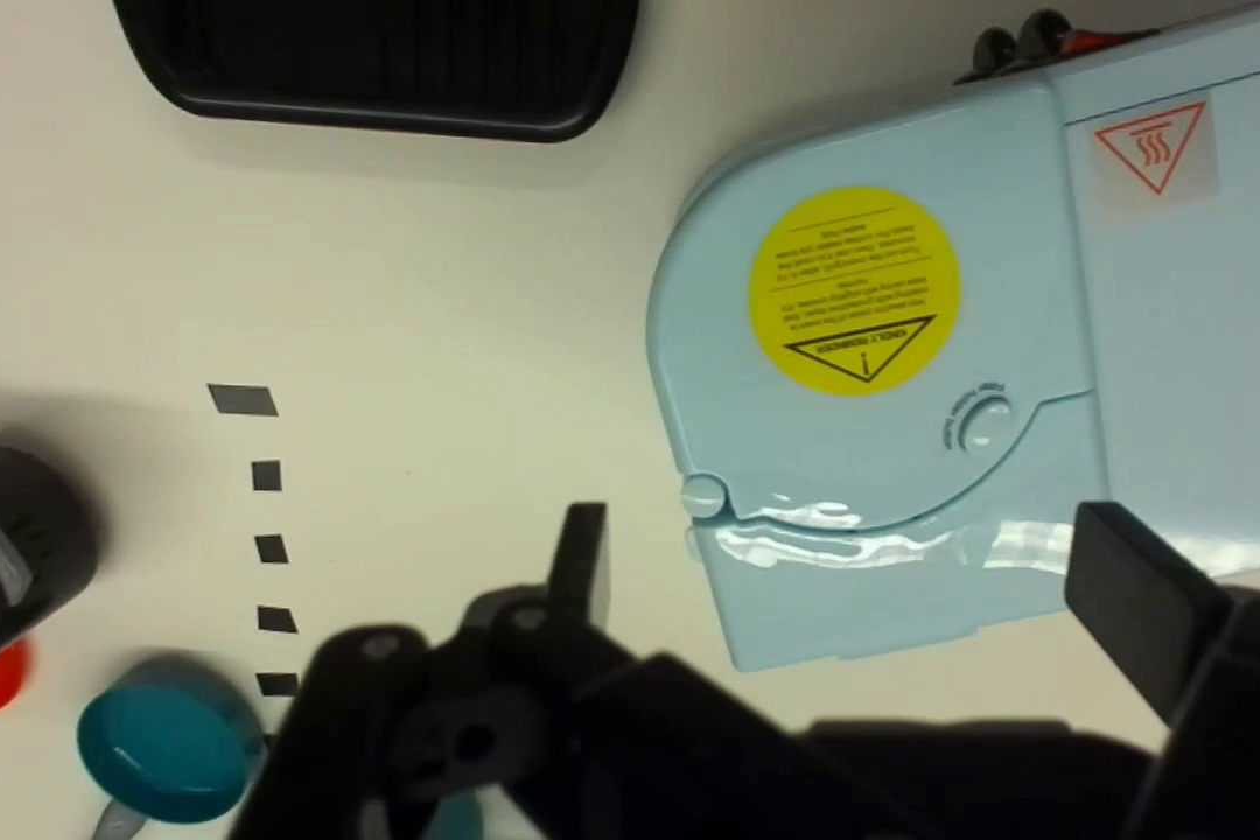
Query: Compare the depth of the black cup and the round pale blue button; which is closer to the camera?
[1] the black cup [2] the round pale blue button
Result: 2
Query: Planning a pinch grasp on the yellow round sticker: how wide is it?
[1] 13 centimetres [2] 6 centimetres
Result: 2
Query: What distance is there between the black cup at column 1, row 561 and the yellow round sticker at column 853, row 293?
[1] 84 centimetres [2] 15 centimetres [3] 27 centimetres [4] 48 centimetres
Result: 4
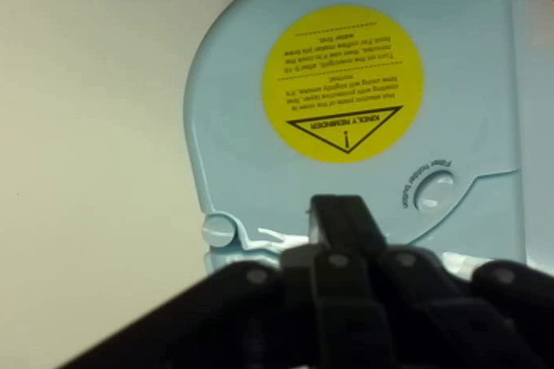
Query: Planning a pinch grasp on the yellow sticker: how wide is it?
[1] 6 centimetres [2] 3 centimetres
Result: 1
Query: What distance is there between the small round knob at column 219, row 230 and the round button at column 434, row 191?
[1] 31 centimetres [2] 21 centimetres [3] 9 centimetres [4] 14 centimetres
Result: 3
